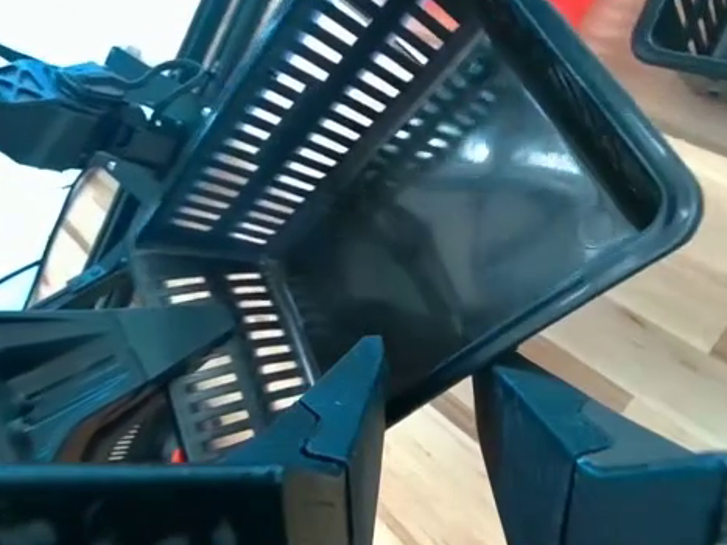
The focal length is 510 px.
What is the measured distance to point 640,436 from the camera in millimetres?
63

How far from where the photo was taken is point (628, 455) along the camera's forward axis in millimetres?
58

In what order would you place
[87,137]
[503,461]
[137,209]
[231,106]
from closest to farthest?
[503,461] → [231,106] → [87,137] → [137,209]

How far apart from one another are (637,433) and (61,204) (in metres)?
0.735

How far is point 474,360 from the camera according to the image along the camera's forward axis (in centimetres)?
9.6

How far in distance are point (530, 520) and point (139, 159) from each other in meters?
0.501

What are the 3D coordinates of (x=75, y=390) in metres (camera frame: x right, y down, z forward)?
(-0.085, 0.035, 0.150)

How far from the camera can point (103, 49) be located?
0.643m

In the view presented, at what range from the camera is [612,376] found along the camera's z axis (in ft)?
1.014

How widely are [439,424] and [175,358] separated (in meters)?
0.245

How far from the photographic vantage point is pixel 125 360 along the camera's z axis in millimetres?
159

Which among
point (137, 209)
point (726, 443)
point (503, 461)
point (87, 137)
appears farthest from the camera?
point (137, 209)

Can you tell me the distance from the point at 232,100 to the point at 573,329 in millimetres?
260

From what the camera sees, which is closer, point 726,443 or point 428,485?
point 726,443

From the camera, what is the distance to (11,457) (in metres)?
0.129

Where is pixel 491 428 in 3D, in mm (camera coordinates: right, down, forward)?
(23, 28, 89)

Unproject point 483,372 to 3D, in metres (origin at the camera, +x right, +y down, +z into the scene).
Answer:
(0.023, 0.019, 0.095)

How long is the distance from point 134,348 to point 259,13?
0.446 m

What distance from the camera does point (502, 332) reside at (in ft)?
0.301

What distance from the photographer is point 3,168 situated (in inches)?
29.00

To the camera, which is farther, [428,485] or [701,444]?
[428,485]

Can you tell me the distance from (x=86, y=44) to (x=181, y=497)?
0.788 meters
